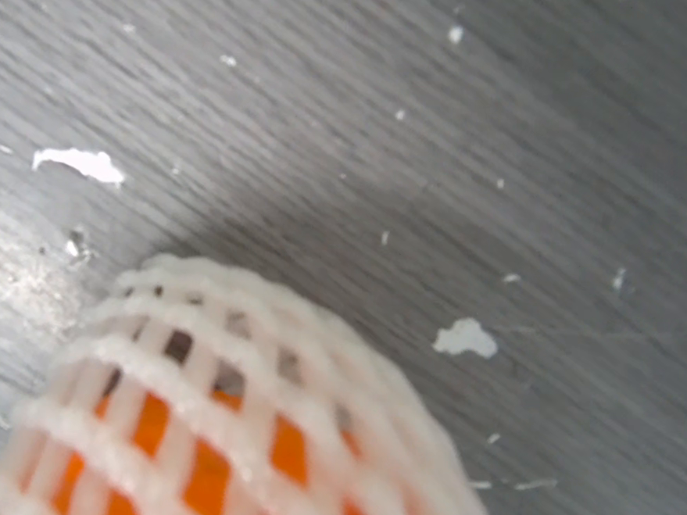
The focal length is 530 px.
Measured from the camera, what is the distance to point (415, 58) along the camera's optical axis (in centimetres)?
9.1

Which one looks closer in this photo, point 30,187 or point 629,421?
point 30,187

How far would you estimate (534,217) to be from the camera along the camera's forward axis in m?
0.101

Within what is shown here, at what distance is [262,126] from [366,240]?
26 mm

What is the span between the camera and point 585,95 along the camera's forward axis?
0.321ft

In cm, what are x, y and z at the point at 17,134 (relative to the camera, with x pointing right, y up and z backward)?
(-5.6, 2.0, -8.0)

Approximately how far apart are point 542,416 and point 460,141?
0.166 ft

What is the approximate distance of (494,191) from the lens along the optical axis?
99mm

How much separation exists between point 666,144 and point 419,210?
41mm

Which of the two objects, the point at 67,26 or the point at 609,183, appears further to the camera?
the point at 609,183

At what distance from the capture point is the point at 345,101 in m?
0.090

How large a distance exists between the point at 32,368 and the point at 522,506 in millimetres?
97

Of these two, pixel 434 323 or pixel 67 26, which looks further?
pixel 434 323

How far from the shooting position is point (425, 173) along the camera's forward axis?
3.76 inches

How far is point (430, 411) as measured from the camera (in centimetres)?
10.6

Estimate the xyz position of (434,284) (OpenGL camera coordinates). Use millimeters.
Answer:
(15, -4, -100)

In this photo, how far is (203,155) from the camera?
0.285ft

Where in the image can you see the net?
[195,297]
